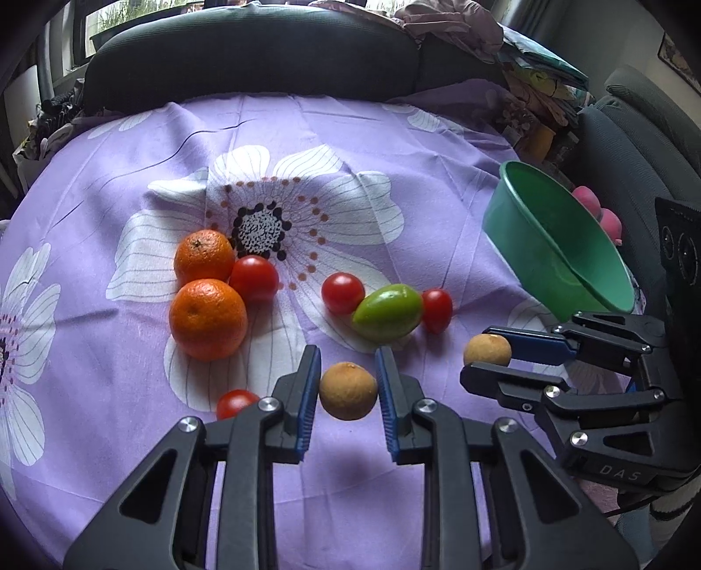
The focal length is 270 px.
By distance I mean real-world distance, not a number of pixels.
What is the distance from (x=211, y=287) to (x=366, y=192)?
0.474 ft

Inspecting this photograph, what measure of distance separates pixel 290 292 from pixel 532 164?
26.74 inches

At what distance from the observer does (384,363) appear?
105 millimetres

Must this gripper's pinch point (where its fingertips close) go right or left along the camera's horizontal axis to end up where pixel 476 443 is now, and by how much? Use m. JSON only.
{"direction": "right", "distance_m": 0.037}

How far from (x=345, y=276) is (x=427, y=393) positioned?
0.09 meters

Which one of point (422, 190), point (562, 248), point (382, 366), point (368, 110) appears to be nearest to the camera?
point (382, 366)

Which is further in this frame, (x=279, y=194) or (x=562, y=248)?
(x=562, y=248)

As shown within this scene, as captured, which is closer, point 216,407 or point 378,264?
point 216,407

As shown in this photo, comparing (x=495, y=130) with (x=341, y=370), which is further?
(x=495, y=130)

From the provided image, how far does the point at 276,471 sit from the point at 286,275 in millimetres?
126

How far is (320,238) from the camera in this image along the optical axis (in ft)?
0.65

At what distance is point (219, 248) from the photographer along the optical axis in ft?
0.49

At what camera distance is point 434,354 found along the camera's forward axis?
0.17 meters

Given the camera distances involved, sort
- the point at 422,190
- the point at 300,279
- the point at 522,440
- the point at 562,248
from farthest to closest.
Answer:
the point at 562,248 > the point at 422,190 > the point at 300,279 > the point at 522,440

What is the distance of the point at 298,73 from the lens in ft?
1.27

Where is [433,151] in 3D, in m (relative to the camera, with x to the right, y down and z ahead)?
(0.111, -0.183, 0.319)

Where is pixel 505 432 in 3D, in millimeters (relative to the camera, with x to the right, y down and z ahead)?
(45, 42, 60)

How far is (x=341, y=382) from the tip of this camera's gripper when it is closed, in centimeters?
2.9

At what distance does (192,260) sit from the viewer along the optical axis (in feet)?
0.46

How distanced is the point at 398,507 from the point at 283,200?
0.707 ft

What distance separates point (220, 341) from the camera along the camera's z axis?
0.12 m

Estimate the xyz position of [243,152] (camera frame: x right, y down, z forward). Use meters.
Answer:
(-0.108, -0.134, 0.228)

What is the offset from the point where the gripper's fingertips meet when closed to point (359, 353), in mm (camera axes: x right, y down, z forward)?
(5, 7, 33)

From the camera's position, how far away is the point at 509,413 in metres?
0.14

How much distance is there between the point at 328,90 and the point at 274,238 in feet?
1.40

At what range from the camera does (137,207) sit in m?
0.15

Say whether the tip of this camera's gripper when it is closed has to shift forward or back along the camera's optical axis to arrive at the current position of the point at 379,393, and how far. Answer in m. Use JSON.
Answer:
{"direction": "back", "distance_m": 0.028}
